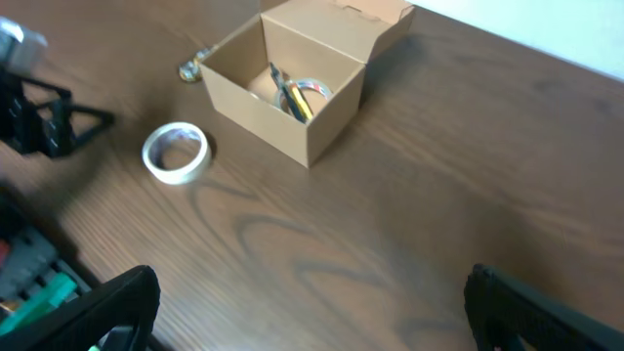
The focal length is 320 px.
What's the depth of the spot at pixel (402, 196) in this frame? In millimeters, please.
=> Looks like 440mm.
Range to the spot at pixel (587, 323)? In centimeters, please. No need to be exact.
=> Somewhere near 6cm.
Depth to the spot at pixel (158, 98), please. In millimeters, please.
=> Looks like 532mm.
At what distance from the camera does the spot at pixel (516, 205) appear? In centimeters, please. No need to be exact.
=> Somewhere near 43cm.
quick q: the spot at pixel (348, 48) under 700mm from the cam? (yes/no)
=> yes
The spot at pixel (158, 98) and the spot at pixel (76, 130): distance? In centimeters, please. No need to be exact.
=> Estimated: 14cm.
